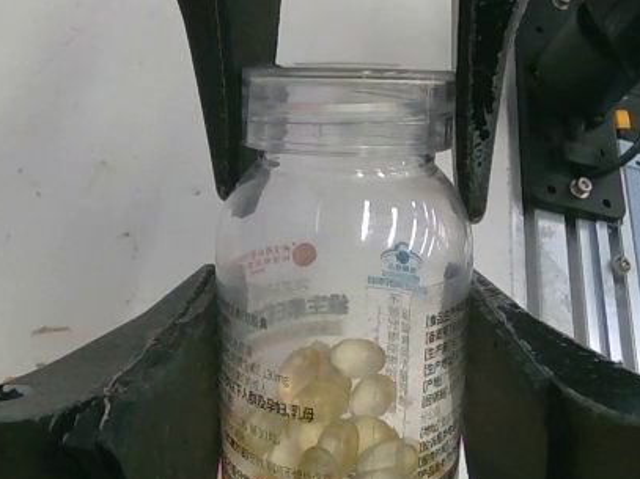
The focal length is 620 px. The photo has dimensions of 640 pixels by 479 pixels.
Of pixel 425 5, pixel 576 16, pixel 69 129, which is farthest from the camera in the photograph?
pixel 425 5

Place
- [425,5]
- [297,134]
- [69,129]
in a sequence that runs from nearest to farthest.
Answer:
[297,134]
[69,129]
[425,5]

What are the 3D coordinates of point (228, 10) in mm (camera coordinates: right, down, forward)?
(-16, -41, 107)

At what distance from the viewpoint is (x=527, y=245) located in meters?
0.369

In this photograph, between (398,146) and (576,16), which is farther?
(576,16)

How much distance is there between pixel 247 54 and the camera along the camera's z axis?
0.399 feet

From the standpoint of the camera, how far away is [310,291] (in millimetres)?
104

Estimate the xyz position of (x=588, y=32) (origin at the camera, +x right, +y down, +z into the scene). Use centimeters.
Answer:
(16.3, -12.5, 35.9)

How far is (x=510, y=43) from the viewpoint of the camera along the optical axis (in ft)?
0.336

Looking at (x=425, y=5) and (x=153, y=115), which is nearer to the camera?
(x=153, y=115)

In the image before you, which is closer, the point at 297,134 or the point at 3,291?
the point at 297,134

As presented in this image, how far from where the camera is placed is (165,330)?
0.102m

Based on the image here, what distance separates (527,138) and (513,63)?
69 millimetres

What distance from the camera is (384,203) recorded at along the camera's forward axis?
10.4 centimetres

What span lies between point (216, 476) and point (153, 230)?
207mm

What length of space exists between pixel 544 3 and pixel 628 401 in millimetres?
458

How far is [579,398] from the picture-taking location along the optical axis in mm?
71

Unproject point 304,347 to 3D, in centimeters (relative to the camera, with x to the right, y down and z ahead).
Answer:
(-0.3, 1.8, 10.5)

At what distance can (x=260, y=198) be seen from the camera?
10.9cm

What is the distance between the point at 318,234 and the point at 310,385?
25 mm

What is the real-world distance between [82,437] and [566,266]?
351 mm

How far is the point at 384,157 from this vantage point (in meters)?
0.104

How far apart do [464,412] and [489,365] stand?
0.026 m
